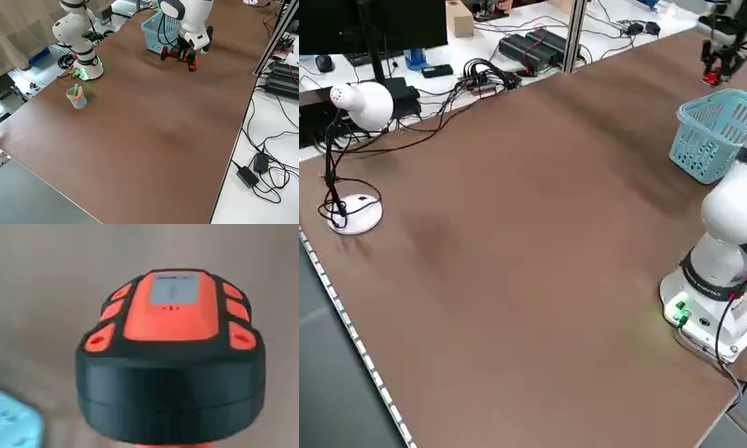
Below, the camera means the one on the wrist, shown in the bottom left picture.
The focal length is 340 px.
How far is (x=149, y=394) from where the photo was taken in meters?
0.10

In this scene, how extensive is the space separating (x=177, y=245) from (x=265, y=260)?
111 millimetres

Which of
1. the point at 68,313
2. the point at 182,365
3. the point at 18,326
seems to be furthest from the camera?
the point at 18,326

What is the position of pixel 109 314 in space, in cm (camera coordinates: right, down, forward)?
(-1.6, -0.9, 14.3)

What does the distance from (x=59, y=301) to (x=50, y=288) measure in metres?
0.02

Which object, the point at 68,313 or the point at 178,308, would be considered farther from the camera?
the point at 68,313

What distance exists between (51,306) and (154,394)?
465 millimetres

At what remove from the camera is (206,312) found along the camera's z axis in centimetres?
12.8

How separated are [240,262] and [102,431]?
333mm

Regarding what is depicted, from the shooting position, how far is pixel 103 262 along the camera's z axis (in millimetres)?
482

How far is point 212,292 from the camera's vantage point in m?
0.15

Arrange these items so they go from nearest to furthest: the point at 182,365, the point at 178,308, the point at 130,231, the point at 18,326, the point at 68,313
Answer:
1. the point at 182,365
2. the point at 178,308
3. the point at 130,231
4. the point at 68,313
5. the point at 18,326

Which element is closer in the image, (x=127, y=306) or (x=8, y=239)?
(x=127, y=306)

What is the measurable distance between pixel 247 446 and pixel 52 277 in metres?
0.38

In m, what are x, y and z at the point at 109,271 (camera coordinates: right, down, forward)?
(-0.053, -0.087, 0.481)

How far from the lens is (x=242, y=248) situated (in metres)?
0.39

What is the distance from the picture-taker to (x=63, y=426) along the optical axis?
59.5 centimetres

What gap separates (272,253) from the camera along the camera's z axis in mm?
379

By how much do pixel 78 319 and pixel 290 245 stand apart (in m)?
0.32

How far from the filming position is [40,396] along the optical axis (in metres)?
0.60

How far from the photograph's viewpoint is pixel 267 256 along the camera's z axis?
38.3 cm

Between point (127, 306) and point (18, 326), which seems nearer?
point (127, 306)

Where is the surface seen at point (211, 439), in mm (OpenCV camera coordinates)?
(20, 34, 106)
